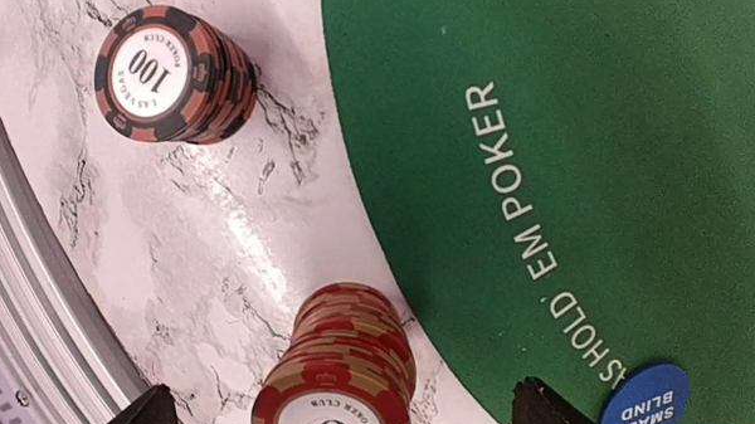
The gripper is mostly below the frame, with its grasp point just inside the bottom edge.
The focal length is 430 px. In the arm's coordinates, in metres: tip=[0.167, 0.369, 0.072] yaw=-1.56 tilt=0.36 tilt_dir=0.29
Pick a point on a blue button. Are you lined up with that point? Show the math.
Blue button: pixel (644, 410)
Going straight down, the gripper lands at: (346, 412)
Gap right in the image ≈ 0.125 m
Gap up in the image ≈ -0.049 m
Image right, in the arm's axes = (cos(yaw), sin(yaw)) = (cos(-1.56), sin(-1.56)) = (0.011, -1.000)
Image up, in the arm's axes = (-sin(yaw), cos(yaw)) = (1.000, 0.011)
Move = gap right × image right + gap up × image up = 0.125 × (0.011, -1.000) + (-0.049) × (1.000, 0.011) = (-0.048, -0.126) m
Goal = tip + move = (0.167, 0.369) + (-0.048, -0.126) = (0.119, 0.243) m
Distance to move = √((-0.048)² + (-0.126)²) = 0.135 m
Lined up (within 0.02 m)? 0.135 ≥ 0.02, so no
